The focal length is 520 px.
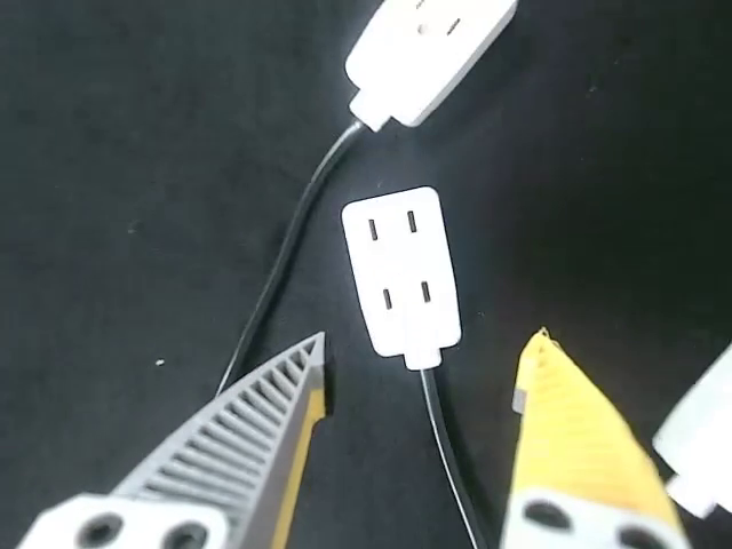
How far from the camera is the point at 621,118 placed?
170 mm

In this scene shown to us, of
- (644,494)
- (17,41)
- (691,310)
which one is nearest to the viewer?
(644,494)

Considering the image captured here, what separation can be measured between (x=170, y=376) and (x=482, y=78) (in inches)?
6.21

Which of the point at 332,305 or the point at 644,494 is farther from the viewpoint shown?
the point at 332,305

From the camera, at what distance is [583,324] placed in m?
0.176

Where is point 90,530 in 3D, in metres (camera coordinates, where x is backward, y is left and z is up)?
(-0.071, 0.036, -0.036)

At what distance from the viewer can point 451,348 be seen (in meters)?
0.183

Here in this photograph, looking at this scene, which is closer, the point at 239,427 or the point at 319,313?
the point at 239,427

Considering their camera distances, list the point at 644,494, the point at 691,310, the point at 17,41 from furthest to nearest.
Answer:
1. the point at 17,41
2. the point at 691,310
3. the point at 644,494

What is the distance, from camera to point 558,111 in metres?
0.173

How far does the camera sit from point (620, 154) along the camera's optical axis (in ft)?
0.560

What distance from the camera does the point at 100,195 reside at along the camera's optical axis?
202 millimetres

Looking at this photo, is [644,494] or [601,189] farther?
[601,189]

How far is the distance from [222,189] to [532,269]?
0.376ft

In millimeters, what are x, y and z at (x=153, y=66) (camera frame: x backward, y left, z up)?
(-195, 74, 75)

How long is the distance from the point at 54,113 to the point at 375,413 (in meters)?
0.168

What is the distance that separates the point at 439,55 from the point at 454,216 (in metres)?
0.052

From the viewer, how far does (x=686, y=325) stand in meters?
0.171

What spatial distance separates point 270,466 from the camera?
87 mm

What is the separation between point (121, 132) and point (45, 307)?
0.251ft

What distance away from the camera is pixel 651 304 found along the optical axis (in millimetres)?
172

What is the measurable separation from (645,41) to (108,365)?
0.734ft

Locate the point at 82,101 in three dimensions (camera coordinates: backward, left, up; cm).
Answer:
(-20.1, 10.4, 6.4)
